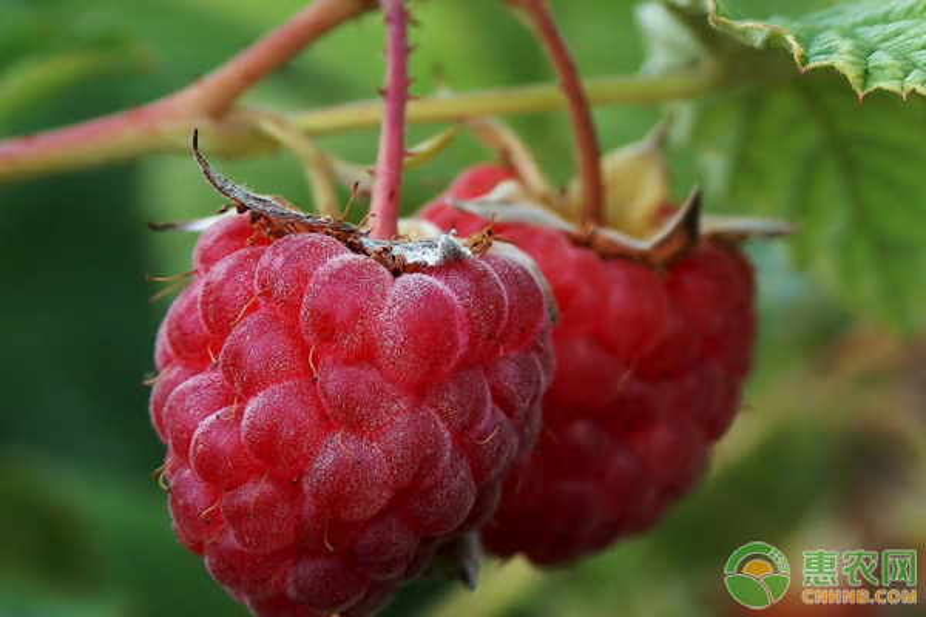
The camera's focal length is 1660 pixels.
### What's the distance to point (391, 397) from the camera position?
That's 8 centimeters.

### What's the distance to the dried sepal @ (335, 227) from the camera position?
That's 8 centimeters.

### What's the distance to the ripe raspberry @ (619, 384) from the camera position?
That's 9 centimeters.

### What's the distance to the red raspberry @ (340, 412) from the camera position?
That's 8 centimeters.

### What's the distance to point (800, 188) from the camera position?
That's 11 centimeters.

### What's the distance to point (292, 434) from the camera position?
That's 8 centimeters.

